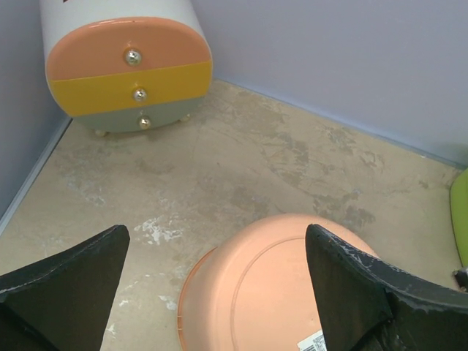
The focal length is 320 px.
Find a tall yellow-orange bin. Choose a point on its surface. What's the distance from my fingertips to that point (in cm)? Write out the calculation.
Where the fingertips would meet: pixel (218, 229), depth ≈ 14.8 cm
Tall yellow-orange bin: pixel (129, 58), depth ≈ 39.8 cm
Forward = object depth - fingertip depth = 39.8 - 14.8 = 25.0 cm
Right of the fingertips ≈ -12.5 cm
Down from the fingertips ≈ -17.6 cm
Total distance = √(forward² + right² + down²) = √(25.0² + (-12.5)² + (-17.6)²) = 33.0 cm
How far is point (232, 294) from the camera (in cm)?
27.5
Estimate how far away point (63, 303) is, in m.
0.089
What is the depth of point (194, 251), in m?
0.528
